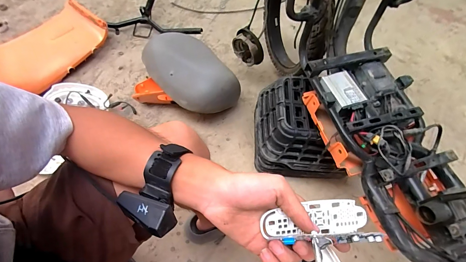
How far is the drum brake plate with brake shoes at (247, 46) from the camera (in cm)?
84.1
